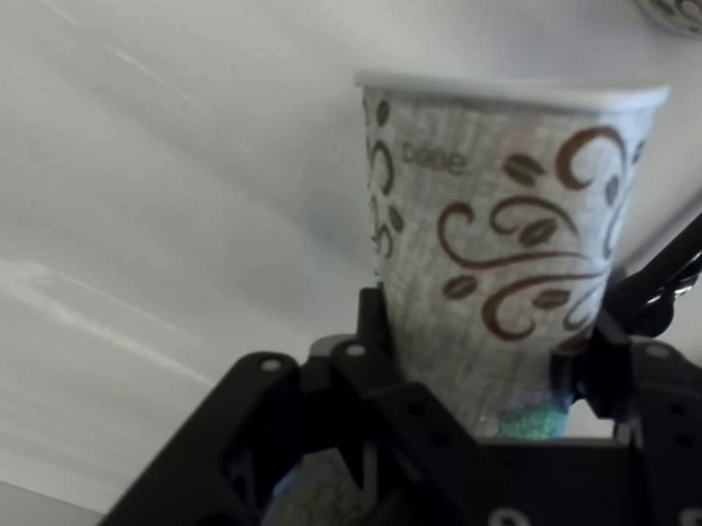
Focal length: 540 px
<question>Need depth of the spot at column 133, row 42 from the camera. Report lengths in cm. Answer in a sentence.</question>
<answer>I'd estimate 18.9 cm.</answer>
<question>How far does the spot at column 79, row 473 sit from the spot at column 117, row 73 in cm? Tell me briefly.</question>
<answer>Straight line: 22.6 cm.</answer>
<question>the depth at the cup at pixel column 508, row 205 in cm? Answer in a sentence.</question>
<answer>Its depth is about 11.5 cm.</answer>
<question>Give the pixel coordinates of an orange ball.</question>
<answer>I'd need a view that shows the orange ball, and this one doesn't.</answer>
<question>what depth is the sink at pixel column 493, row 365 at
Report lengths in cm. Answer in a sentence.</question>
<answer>I don't see the sink anywhere in the frame.</answer>
